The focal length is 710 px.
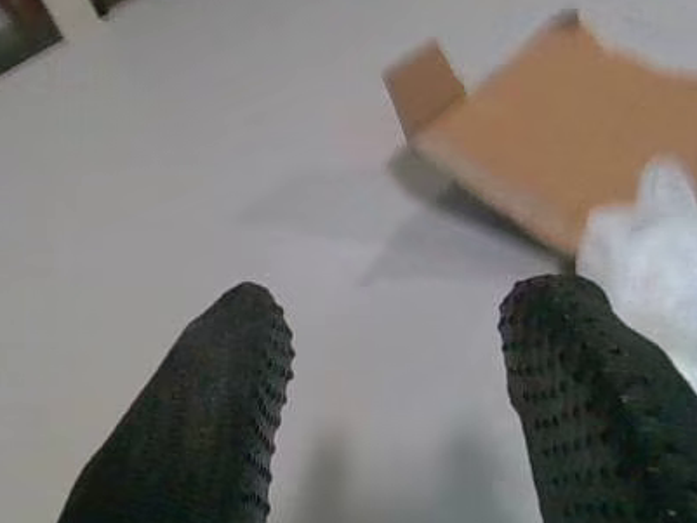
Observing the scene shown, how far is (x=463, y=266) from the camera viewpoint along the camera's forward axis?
0.28m

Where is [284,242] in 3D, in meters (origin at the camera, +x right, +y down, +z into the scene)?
(-0.029, -0.009, 0.318)

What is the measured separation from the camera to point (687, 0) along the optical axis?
1.225ft

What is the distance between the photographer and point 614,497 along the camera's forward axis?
67 mm

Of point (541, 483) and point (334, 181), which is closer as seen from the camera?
point (541, 483)

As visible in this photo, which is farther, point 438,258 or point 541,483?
point 438,258

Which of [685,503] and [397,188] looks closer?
[685,503]

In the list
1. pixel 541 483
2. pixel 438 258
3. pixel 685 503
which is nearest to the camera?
pixel 685 503

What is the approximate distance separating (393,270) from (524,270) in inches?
2.03

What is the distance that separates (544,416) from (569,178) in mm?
196

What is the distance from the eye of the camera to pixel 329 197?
0.33m

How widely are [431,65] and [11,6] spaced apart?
86.9 centimetres

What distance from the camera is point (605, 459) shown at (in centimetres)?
7.0

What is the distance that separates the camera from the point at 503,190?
262 millimetres

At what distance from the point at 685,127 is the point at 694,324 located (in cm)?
11.9

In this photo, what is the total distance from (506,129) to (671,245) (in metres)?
0.10

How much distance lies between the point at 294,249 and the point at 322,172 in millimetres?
53

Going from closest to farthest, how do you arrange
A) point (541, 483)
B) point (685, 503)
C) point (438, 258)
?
1. point (685, 503)
2. point (541, 483)
3. point (438, 258)

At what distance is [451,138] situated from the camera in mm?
280

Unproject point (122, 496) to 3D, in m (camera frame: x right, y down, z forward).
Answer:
(-0.020, 0.021, 0.061)

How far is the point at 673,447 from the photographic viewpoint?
0.06 meters

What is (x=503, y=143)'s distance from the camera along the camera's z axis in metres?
0.28

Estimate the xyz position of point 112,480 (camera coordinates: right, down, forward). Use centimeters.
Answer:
(-2.1, 2.0, 6.3)
